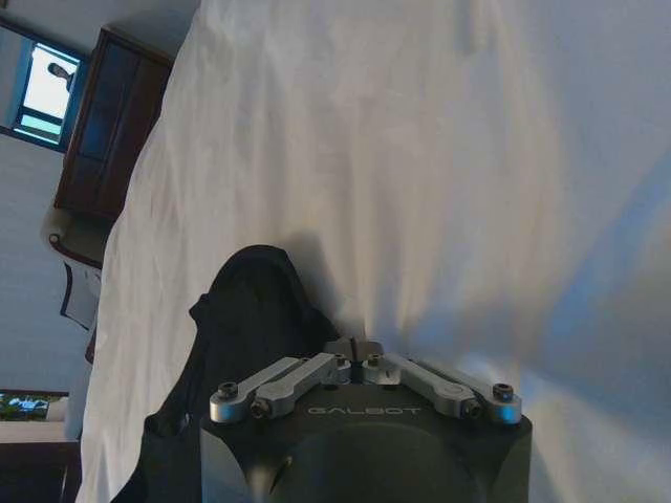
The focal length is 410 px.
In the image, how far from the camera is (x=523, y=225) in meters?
0.172

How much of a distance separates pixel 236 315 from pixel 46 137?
125.96 inches

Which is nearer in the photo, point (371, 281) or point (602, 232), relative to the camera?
point (602, 232)

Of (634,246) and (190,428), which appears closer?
(634,246)

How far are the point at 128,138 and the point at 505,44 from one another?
2841 millimetres

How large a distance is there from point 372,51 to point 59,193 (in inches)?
114.80

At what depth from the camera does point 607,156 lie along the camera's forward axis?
0.151 meters

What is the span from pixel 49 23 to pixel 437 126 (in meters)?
3.258

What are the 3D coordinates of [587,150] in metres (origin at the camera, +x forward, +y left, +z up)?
(0.156, -0.099, 0.040)

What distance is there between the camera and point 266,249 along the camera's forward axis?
0.336m

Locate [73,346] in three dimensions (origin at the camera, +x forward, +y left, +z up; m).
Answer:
(3.694, 2.321, -0.832)

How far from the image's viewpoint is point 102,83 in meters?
2.400

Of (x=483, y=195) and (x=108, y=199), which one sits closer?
(x=483, y=195)

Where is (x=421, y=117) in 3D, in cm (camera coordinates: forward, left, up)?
(23.8, -5.3, 8.0)

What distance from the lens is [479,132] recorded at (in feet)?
0.645

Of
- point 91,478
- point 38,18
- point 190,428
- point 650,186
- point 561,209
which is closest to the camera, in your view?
point 650,186

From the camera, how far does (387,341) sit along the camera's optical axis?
223 mm

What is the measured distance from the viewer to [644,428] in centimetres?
12.9

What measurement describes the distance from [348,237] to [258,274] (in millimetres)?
100

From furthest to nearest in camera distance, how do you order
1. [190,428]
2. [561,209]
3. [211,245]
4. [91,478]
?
1. [91,478]
2. [211,245]
3. [190,428]
4. [561,209]

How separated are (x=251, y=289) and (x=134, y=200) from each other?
0.881 m

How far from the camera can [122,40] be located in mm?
2334

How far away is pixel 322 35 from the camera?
37.7 cm
